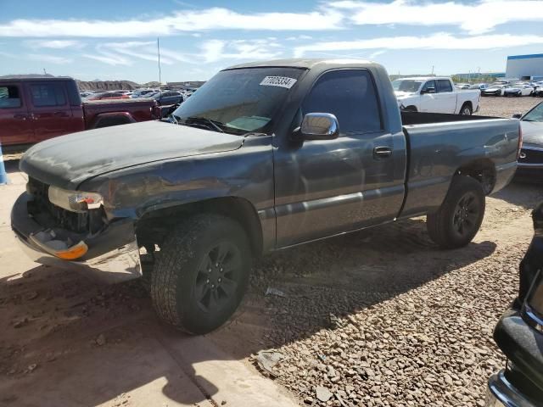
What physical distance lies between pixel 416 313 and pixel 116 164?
2.47 metres

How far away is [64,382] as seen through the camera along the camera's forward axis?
105 inches

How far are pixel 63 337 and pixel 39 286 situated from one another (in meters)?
0.93

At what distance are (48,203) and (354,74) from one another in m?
2.65

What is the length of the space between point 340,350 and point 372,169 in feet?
5.08

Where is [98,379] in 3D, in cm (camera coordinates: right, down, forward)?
(-102, 104, 272)

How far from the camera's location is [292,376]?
283 cm

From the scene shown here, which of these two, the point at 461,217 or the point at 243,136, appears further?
the point at 461,217

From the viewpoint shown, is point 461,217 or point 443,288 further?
point 461,217

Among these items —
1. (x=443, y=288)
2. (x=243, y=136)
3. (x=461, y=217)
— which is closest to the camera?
(x=243, y=136)

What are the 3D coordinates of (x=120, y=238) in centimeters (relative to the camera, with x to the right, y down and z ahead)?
(-89, 21, 271)

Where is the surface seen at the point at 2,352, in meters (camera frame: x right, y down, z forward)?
(-1.73, 0.96, 2.97)

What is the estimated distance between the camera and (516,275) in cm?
423

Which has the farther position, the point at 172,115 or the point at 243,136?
the point at 172,115

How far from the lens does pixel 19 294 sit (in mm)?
3738

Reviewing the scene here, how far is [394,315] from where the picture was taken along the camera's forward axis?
140 inches

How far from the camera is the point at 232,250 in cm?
325

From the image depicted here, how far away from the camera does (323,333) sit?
330 centimetres

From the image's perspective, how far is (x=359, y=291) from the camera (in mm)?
3963

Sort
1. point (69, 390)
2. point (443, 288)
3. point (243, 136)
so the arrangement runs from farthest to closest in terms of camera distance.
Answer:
point (443, 288) → point (243, 136) → point (69, 390)

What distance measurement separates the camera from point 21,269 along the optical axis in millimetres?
4238

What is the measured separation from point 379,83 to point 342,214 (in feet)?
4.12

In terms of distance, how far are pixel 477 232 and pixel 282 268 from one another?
2.54 metres
